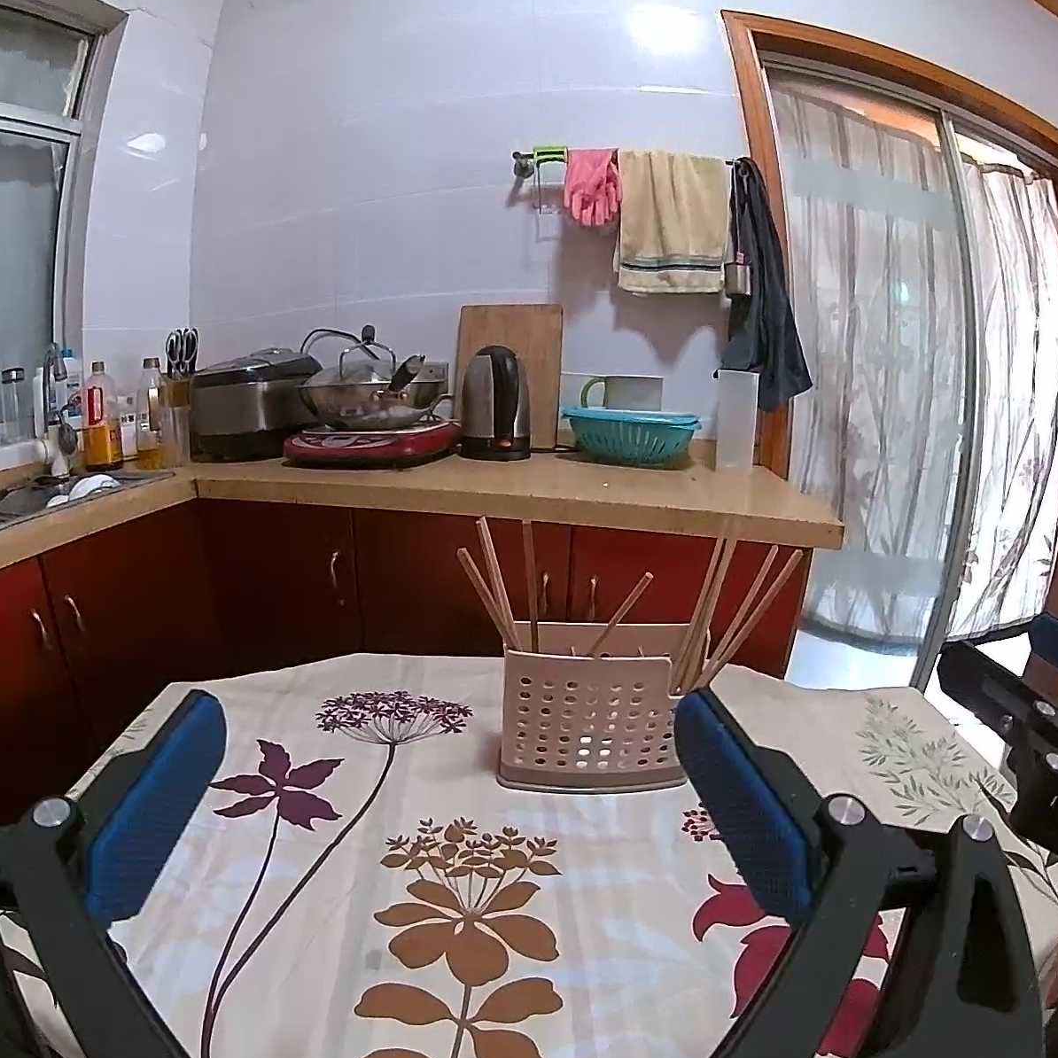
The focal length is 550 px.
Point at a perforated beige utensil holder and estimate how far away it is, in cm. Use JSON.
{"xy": [583, 721], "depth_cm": 43.4}
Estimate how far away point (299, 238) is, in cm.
136.7
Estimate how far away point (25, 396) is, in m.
1.07
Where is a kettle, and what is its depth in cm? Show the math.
Pixel: (494, 405)
Opposite edges: (459, 402), (529, 402)
Size in the image = 529 − 459 = 70 px
Actual size ≈ 14.4 cm
Depth = focal length × actual size / size in the image = 550 × 14.4 / 70 = 113.1 cm
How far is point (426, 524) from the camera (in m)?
0.86
